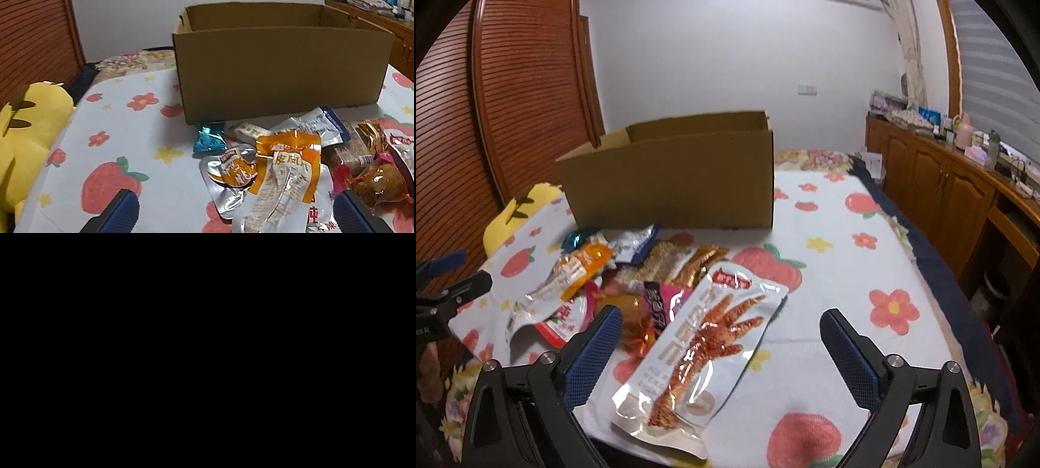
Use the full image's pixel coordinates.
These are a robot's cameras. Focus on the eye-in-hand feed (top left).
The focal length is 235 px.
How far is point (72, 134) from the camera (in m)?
0.29
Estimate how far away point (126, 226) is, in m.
0.09
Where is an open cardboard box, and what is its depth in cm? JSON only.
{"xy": [282, 61], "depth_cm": 26.9}
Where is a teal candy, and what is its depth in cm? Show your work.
Location: (209, 138)
Edge pixels: (195, 140), (223, 138)
Apparent span = sqrt((223 - 195)**2 + (140 - 138)**2) = 28 px
True span ~ 3.2 cm
Distance = focal length * true span / apparent span = 235 * 3.2 / 28 = 26.9 cm
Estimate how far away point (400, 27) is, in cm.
121.4
